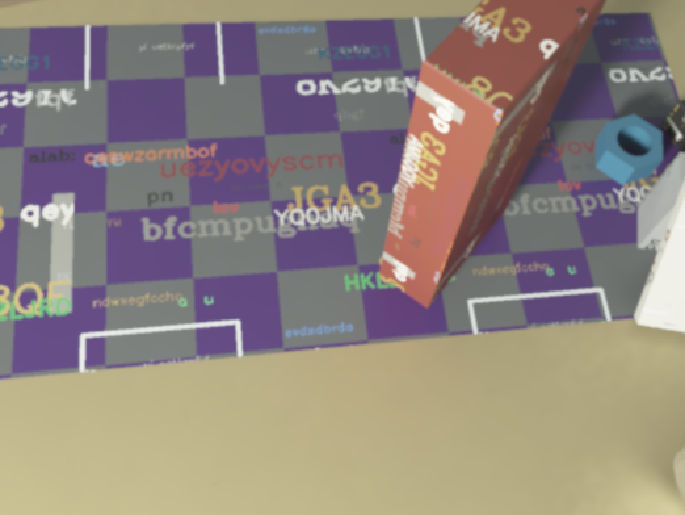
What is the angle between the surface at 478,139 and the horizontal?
~90°
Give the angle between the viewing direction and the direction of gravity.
~27°
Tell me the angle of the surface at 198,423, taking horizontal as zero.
~0°
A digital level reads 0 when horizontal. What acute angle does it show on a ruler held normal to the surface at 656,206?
~0°
